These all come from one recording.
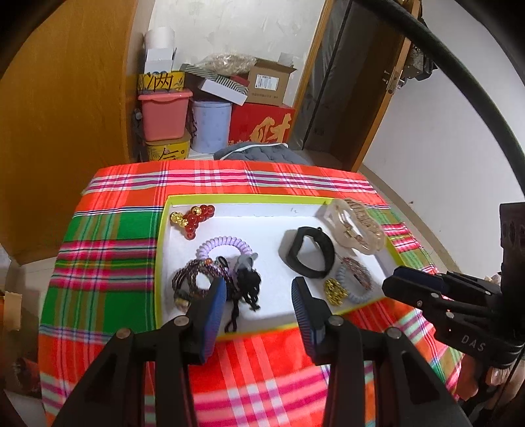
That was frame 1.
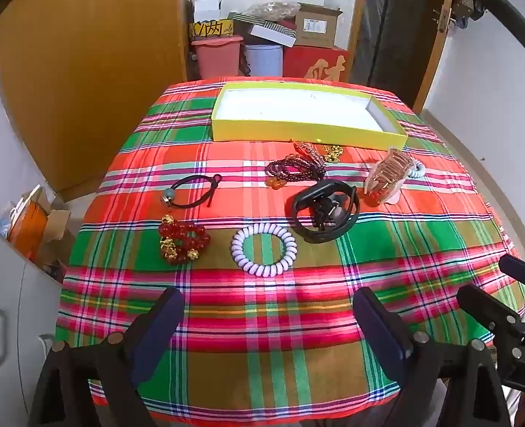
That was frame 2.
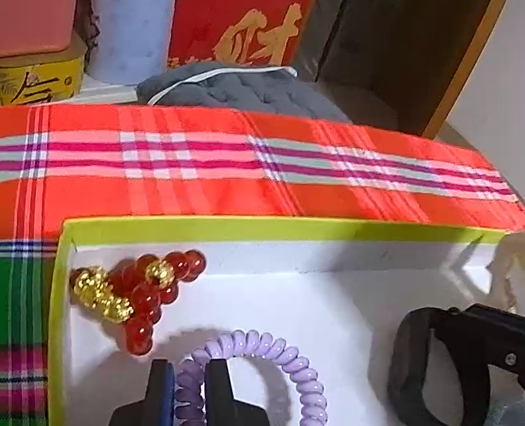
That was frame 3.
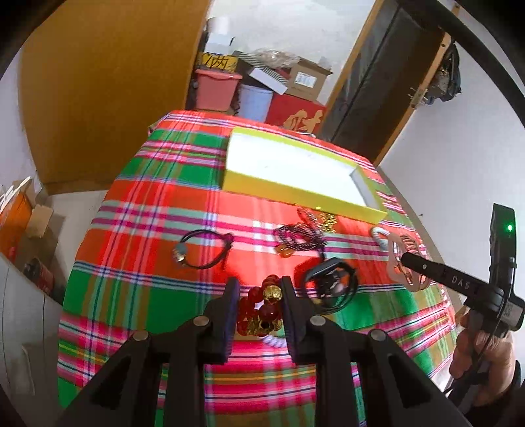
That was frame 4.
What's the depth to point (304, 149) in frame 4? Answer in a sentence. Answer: In camera coordinates, point (304, 149) in frame 4 has a depth of 0.37 m.
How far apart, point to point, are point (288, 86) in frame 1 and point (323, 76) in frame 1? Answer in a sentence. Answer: The estimated distance from point (323, 76) in frame 1 to point (288, 86) in frame 1 is 0.60 m.
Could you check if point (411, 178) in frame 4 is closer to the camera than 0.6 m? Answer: No.
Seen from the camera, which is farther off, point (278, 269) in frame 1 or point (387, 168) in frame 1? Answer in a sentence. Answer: Of point (278, 269) in frame 1 and point (387, 168) in frame 1, the camera is farther from point (387, 168) in frame 1.
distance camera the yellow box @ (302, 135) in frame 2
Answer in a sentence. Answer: Judging by eye, the yellow box @ (302, 135) in frame 2 is 0.28 m from the camera.
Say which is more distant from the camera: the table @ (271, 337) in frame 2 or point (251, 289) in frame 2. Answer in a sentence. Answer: In terms of distance to the camera, between the table @ (271, 337) in frame 2 and point (251, 289) in frame 2 the larger belongs to point (251, 289) in frame 2.
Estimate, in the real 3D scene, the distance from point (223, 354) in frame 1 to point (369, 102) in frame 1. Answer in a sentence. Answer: The segment joining point (223, 354) in frame 1 and point (369, 102) in frame 1 has a length of 2.04 m.
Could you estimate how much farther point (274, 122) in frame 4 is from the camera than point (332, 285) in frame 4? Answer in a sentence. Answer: The range offset of point (274, 122) in frame 4 beyond point (332, 285) in frame 4 is 0.91 m.
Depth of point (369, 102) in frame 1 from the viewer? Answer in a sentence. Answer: The image puts point (369, 102) in frame 1 at a depth of 1.37 m.
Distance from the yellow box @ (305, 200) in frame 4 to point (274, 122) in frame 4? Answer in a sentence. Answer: Point (274, 122) in frame 4 and the yellow box @ (305, 200) in frame 4 are 1.04 m apart.
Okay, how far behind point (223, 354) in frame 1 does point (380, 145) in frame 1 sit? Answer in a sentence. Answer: Taking point (223, 354) in frame 1 as the reference, point (380, 145) in frame 1 is farther away by 1.46 m.
